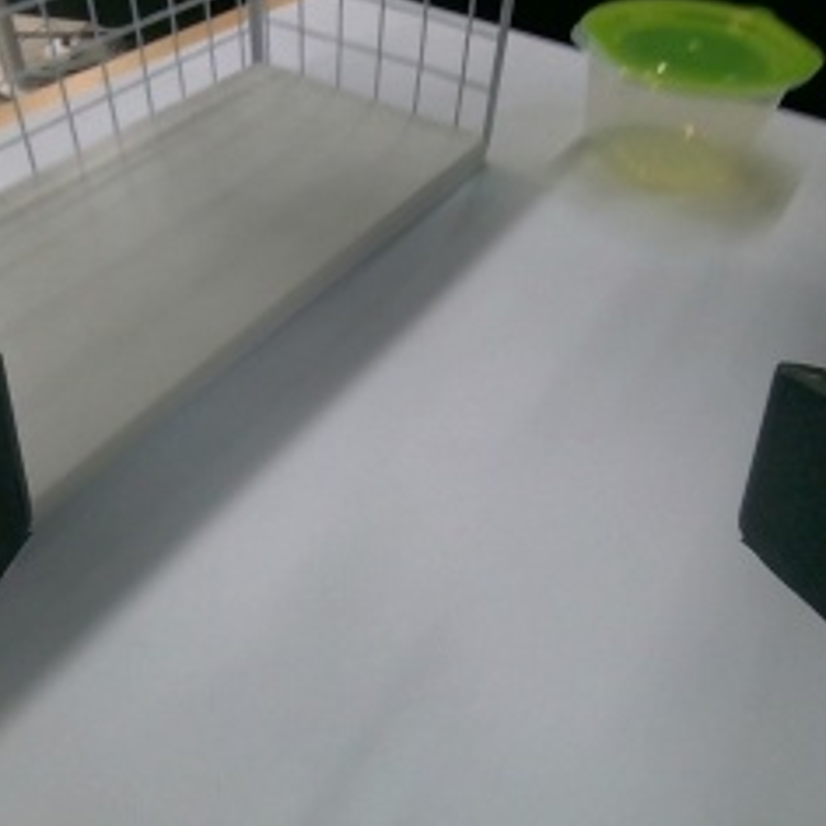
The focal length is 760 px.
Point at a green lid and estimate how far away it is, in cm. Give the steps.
Position in the image: (684, 43)
Endpoints: (575, 33), (819, 57)
Span in the image = sqrt((819 - 575)^2 + (57 - 33)^2) = 245 px
True span ≈ 11.1 cm
Depth = focal length * true span / span in the image = 760 * 11.1 / 245 = 34.4 cm
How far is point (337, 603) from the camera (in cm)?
22.2
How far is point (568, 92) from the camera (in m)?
0.46
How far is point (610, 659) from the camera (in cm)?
21.2
